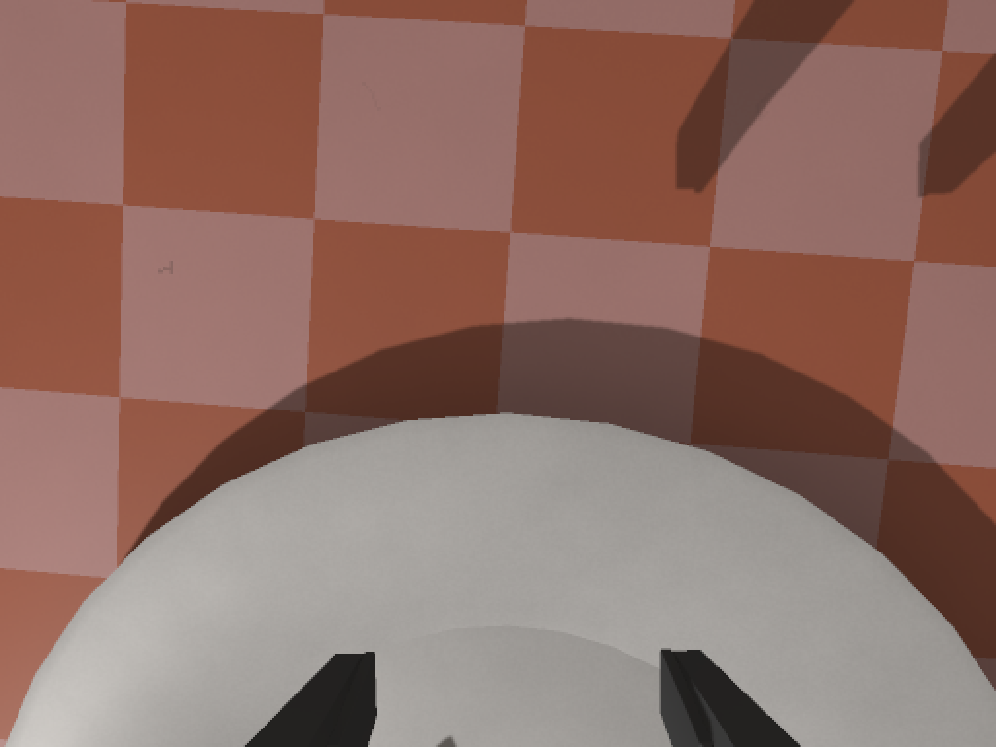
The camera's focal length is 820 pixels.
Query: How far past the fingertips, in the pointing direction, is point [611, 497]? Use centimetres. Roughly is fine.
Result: Approx. 5 centimetres.
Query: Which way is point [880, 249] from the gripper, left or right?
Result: Right.
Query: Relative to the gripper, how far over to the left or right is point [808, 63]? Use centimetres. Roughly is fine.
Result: 6 centimetres right.
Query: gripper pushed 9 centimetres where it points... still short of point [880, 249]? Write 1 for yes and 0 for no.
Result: 0
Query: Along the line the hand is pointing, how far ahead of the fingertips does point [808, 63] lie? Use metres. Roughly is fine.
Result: Approx. 0.06 metres.
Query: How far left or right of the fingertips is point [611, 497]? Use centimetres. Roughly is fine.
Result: 2 centimetres right.
